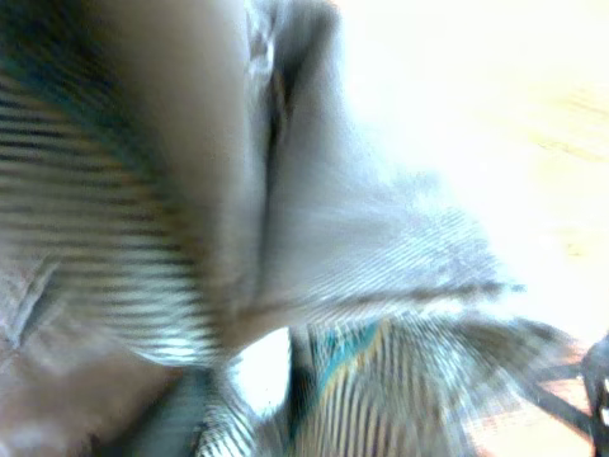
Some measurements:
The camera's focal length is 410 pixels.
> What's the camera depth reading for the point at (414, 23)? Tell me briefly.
The camera is 38.0 cm from the point at (414, 23).
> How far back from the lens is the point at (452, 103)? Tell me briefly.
The depth is 40.3 cm.
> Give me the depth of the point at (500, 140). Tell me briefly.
Its depth is about 43.1 cm.
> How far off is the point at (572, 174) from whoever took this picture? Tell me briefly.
About 47.8 cm.
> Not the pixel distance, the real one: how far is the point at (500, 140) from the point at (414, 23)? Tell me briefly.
~14.9 cm
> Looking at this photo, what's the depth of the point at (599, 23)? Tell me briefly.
Its depth is about 48.3 cm.
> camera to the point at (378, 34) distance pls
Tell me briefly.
Depth: 36.6 cm.
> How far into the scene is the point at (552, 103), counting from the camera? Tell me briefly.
Around 45.9 cm.
